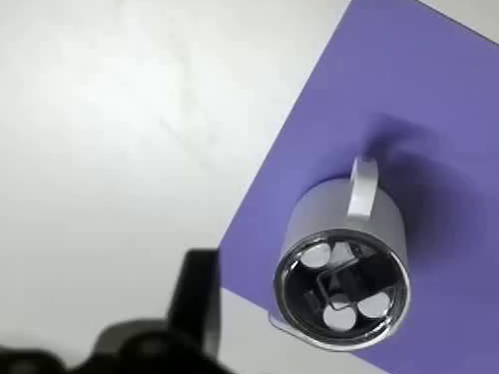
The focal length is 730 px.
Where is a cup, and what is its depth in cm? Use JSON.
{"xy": [343, 288], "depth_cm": 46.1}
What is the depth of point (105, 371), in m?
0.115
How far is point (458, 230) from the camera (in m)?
0.541
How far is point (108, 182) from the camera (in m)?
0.558
